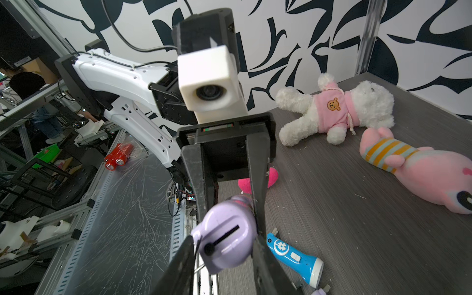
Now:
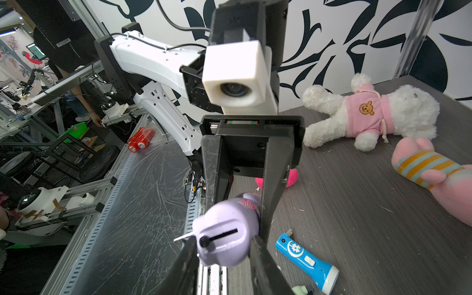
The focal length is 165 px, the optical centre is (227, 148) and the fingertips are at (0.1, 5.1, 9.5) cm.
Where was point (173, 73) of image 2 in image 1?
[142, 90]
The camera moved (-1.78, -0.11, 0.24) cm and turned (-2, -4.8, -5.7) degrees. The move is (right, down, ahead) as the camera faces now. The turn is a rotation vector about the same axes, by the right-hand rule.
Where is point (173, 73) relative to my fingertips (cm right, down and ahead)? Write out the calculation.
In image 1: (142, 90)
Lens distortion: small
With the camera's turn undone = (142, 90) rotated by (2, 4.8, 5.7) degrees = (164, 78)
Disparity in x = 164 - 173 = -9 px, too small to triangulate
Depth by eye ≈ 27.5 cm
Right of the camera ≈ -9.0 cm
Down from the camera ≈ -11.8 cm
From the fingertips = (right, down, depth) - fingertips = (-9.0, -11.8, 27.5) - (0.1, 5.1, 9.5) = (-9.1, -16.9, 18.0) cm
Between the fingers? no
